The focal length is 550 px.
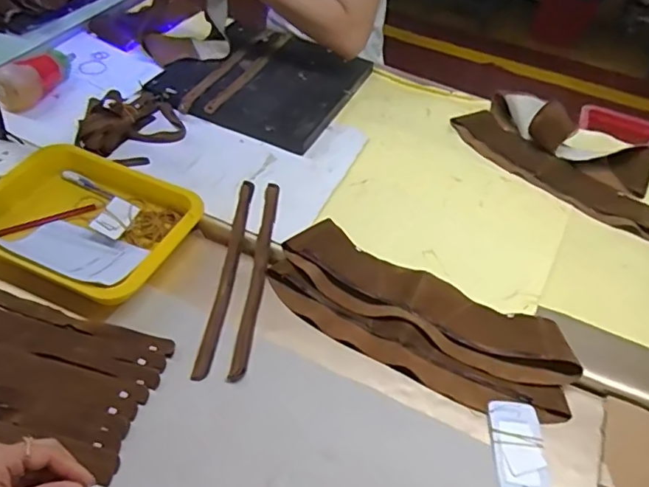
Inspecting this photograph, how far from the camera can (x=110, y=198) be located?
0.708 meters

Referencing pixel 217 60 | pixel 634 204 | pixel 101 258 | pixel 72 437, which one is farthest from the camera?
pixel 217 60

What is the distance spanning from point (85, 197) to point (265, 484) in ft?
1.469

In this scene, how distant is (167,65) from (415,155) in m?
0.446

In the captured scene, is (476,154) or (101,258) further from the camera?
(476,154)

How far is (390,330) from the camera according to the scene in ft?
2.092

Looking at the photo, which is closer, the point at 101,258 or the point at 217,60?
the point at 101,258

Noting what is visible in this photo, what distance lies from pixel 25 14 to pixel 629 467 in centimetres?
109.6

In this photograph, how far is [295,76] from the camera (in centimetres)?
93.4

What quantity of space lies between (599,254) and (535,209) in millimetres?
109

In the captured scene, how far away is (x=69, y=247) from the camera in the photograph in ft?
2.191

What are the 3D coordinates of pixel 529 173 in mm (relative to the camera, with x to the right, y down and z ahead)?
(323, -110, 877)

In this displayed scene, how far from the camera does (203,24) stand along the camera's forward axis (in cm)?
106.6

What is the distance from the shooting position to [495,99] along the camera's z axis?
956mm

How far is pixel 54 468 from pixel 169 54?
0.724 meters

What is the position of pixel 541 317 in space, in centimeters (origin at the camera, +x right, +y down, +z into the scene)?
(25.8, 8.8, 66.1)

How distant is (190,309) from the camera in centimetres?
63.0

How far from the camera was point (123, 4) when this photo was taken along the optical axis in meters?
1.066

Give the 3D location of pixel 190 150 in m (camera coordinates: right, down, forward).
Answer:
(-0.200, -0.139, 0.817)

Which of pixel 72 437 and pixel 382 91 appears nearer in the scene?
pixel 72 437

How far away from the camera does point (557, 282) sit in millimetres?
716

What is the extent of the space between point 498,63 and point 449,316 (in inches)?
94.04

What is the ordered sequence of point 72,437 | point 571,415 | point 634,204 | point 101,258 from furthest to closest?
point 634,204, point 101,258, point 571,415, point 72,437
